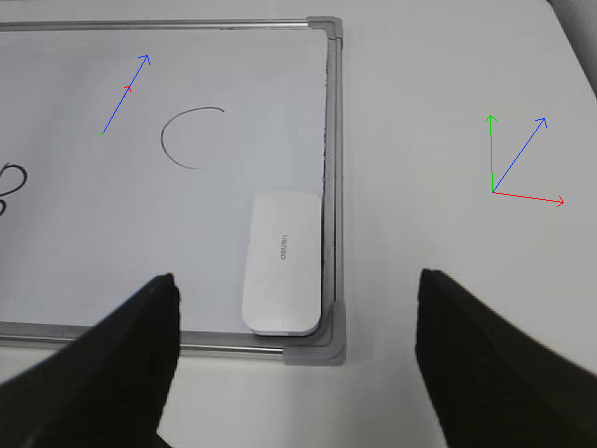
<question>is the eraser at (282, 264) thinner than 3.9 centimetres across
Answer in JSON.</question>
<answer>{"estimate": false}</answer>
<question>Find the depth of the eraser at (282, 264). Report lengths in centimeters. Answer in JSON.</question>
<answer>{"estimate_cm": 37.4}</answer>
